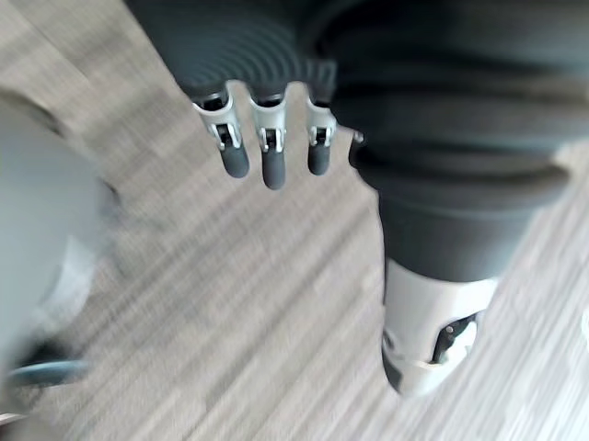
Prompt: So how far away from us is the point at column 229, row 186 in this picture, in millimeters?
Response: 597 mm.

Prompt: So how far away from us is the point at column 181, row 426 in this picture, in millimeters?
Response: 588 mm.

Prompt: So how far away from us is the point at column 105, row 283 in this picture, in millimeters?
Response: 508 mm.

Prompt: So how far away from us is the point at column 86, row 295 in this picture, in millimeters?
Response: 496 mm.

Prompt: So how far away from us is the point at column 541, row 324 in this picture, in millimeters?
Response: 1194 mm.

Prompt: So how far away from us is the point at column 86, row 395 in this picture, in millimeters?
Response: 506 mm.

